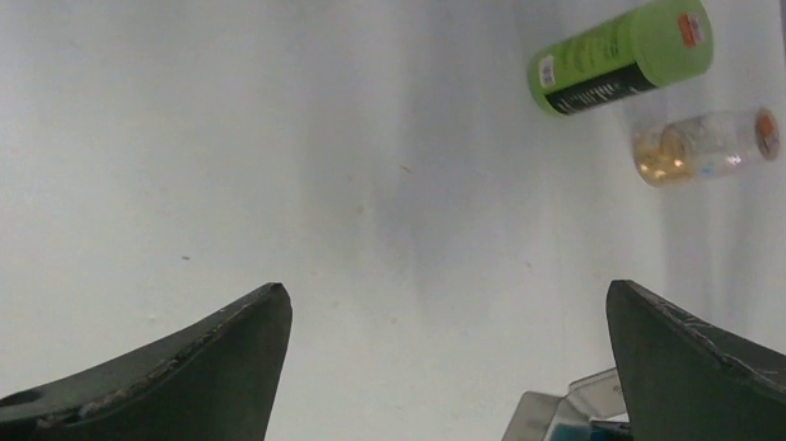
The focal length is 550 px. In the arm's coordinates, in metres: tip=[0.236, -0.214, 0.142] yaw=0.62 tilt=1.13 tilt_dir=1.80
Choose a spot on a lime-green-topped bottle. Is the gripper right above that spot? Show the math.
Lime-green-topped bottle: pixel (645, 50)
Where the gripper would land: (269, 297)
Error right in the image ≈ 0.175 m
Error up in the image ≈ 0.137 m
Image right, in the arm's axes = (cos(yaw), sin(yaw)) = (cos(0.62), sin(0.62)) = (0.814, 0.581)
Image up, in the arm's axes = (-sin(yaw), cos(yaw)) = (-0.581, 0.814)
Move = error right × image right + error up × image up = 0.175 × (0.814, 0.581) + 0.137 × (-0.581, 0.814) = (0.063, 0.213) m
Goal = tip + move = (0.236, -0.214) + (0.063, 0.213) = (0.299, -0.001) m
Length of the move = √(0.063² + 0.213²) = 0.222 m
Lined up (within 0.02 m)? 0.222 ≥ 0.02, so no
